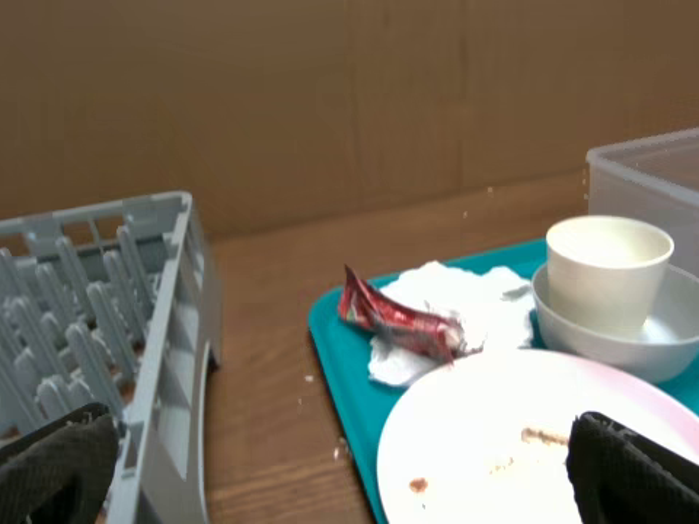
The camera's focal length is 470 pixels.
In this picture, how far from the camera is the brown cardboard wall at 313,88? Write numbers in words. Fifty-six centimetres.
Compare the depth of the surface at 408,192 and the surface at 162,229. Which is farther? The surface at 408,192.
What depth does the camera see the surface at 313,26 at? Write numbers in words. Fifty-two centimetres.
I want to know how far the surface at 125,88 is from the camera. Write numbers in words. Fifty-one centimetres.
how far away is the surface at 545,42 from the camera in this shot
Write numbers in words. Sixty centimetres.
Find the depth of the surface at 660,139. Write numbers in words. Forty-eight centimetres.
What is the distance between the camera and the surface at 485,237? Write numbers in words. Fifty-four centimetres.
